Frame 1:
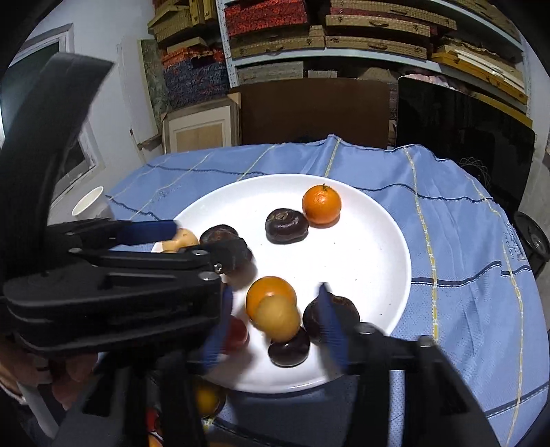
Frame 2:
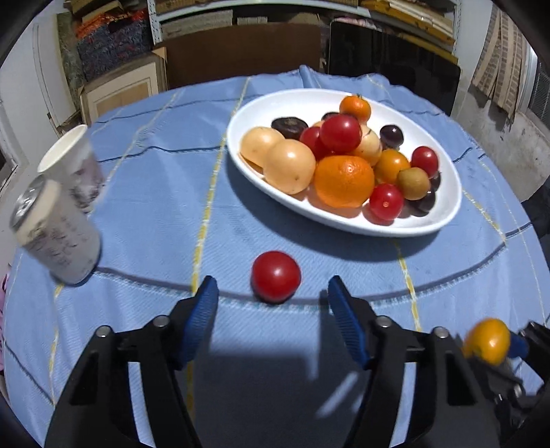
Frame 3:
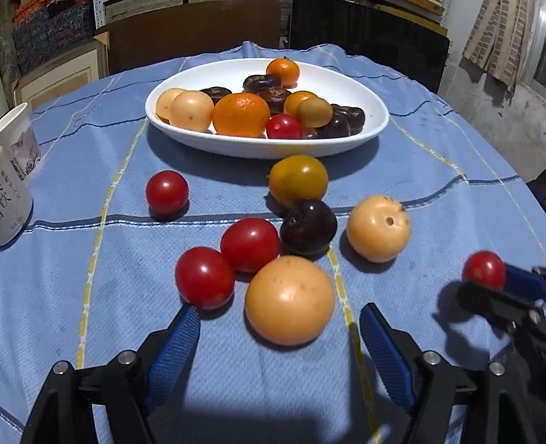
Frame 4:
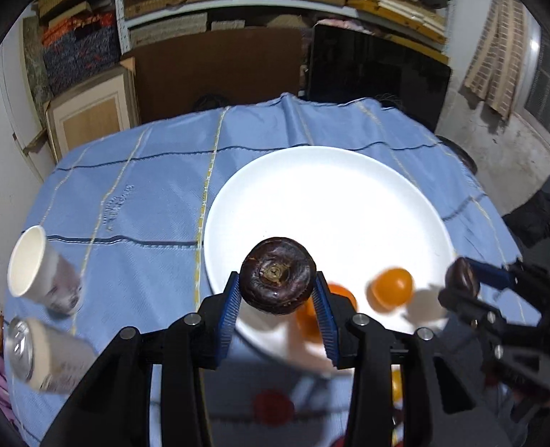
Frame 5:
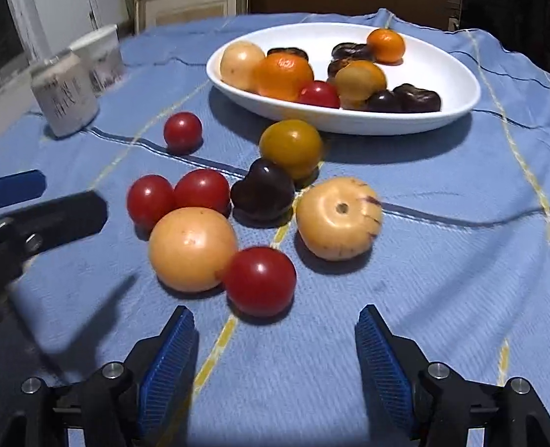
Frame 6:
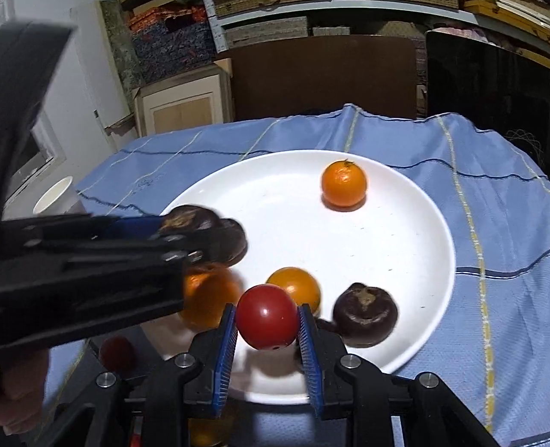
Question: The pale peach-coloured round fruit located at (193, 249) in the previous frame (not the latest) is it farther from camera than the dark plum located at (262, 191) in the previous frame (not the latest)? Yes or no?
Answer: No.

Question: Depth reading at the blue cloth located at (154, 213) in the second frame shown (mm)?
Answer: 172 millimeters.

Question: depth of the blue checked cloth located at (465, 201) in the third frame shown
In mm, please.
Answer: 176 millimeters.

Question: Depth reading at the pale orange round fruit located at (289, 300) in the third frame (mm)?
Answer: 101 millimeters.

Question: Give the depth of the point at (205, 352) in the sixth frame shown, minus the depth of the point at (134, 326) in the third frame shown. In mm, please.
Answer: -34 millimeters.

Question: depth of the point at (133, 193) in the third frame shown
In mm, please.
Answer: 174 millimeters.

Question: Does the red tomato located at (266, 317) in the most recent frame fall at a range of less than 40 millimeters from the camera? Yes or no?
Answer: No.

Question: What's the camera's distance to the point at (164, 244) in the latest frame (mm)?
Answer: 96 millimeters.

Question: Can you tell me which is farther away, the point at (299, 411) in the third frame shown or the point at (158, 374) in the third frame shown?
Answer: The point at (299, 411) in the third frame shown.

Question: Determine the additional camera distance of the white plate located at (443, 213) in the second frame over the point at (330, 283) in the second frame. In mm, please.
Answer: 26 millimeters.

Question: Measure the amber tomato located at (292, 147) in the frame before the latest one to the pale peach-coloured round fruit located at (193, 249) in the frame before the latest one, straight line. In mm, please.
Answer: 78 millimeters.

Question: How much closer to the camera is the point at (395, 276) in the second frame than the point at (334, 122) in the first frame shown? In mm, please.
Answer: 831 millimeters.

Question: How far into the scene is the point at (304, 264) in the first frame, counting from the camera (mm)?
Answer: 204 millimeters.

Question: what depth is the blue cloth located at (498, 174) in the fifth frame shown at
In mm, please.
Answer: 178 millimeters.

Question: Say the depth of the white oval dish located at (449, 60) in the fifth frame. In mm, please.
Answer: 253 millimeters.

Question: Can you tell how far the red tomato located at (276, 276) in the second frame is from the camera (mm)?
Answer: 115 millimeters.

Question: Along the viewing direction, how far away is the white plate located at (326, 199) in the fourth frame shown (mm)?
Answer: 253 millimeters.

